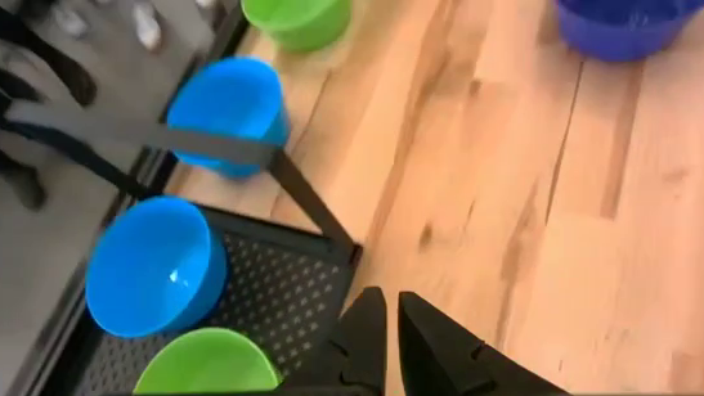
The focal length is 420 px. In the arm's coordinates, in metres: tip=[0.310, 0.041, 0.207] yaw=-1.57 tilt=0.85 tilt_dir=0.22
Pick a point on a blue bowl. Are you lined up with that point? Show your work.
Blue bowl: pixel (156, 271)
Spot straight below the gripper: (444, 394)
Offset right in the picture ≈ -0.250 m
Offset up in the picture ≈ 0.112 m
Picture right, in the arm's axes = (cos(yaw), sin(yaw)) = (cos(-1.57), sin(-1.57)) = (0.001, -1.000)
Picture up, in the arm's axes = (-sin(yaw), cos(yaw)) = (1.000, 0.001)
Move = offset right × picture right + offset up × picture up = -0.250 × (0.001, -1.000) + 0.112 × (1.000, 0.001) = (0.112, 0.250) m
Target = tip + move = (0.310, 0.041) + (0.112, 0.250) = (0.422, 0.291) m
Length of the move = √(0.112² + 0.250²) = 0.274 m
Lined up (within 0.02 m)? 0.274 ≥ 0.02, so no
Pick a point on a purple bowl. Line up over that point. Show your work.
Purple bowl: pixel (617, 30)
Spot straight below the gripper: (444, 394)
Offset right in the picture ≈ 0.153 m
Offset up in the picture ≈ 0.240 m
Picture right, in the arm's axes = (cos(yaw), sin(yaw)) = (cos(-1.57), sin(-1.57)) = (0.001, -1.000)
Picture up, in the arm's axes = (-sin(yaw), cos(yaw)) = (1.000, 0.001)
Move = offset right × picture right + offset up × picture up = 0.153 × (0.001, -1.000) + 0.240 × (1.000, 0.001) = (0.240, -0.153) m
Target = tip + move = (0.310, 0.041) + (0.240, -0.153) = (0.550, -0.112) m
Length of the move = √(0.240² + (-0.153)²) = 0.285 m
Lined up before moving (within 0.02 m)? 0.285 ≥ 0.02, so no
